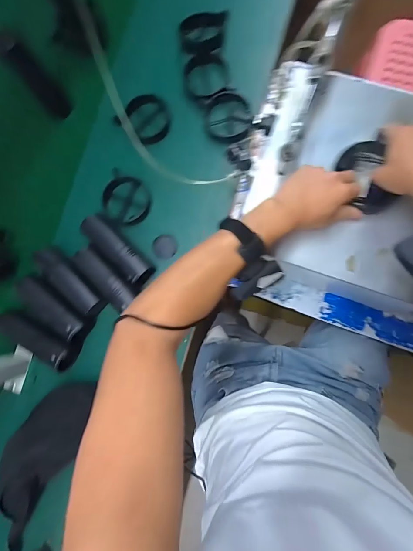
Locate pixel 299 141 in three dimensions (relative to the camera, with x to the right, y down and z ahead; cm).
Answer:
(14.1, -20.5, 42.7)

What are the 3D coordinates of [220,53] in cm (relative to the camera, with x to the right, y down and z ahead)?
(3.1, -47.8, 60.4)

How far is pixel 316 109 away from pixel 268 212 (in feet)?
0.728

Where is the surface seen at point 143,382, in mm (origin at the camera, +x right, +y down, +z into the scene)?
(-55, 93, 244)

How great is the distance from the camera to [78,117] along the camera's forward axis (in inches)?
28.14

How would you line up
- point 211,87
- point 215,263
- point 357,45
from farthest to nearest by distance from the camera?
point 357,45 > point 211,87 > point 215,263

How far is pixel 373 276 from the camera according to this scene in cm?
38.6

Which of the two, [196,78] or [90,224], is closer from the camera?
[90,224]

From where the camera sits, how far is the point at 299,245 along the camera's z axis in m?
0.408

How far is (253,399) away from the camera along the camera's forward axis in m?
0.447

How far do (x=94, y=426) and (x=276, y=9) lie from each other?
3.309 ft

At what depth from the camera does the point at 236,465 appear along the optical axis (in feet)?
1.221

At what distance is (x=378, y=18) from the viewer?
1000 mm

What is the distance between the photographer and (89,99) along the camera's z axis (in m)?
0.701

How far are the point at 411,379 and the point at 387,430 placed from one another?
30.4 centimetres

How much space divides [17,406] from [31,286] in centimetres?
25.6

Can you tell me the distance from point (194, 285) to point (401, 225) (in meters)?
0.284

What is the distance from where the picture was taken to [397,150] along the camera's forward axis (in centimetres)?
35.0

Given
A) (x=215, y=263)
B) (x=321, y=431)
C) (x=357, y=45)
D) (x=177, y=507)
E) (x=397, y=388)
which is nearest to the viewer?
(x=177, y=507)

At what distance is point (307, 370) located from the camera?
1.718ft

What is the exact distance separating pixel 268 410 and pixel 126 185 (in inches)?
19.38

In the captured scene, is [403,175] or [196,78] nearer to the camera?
[403,175]

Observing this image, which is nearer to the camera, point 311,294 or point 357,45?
point 311,294
